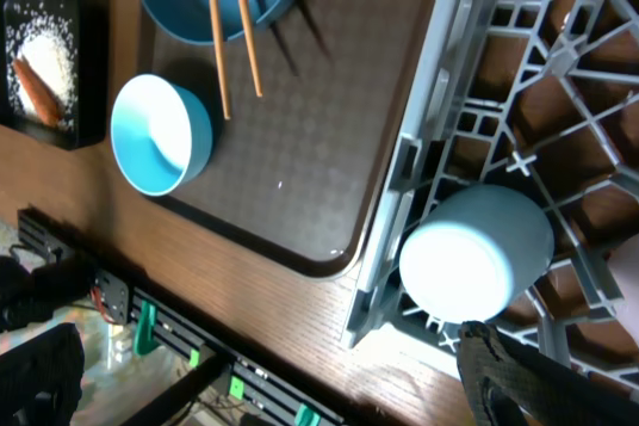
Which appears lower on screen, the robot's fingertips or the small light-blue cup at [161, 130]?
The robot's fingertips.

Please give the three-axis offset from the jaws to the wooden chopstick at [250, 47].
Left by 1.0 cm; up by 6.4 cm; forward by 24.3 cm.

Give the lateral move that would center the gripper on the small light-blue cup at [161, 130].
Left by 11.7 cm.

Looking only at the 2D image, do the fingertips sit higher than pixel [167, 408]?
Yes.

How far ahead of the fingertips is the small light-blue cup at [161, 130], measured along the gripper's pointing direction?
Approx. 36.5 cm.

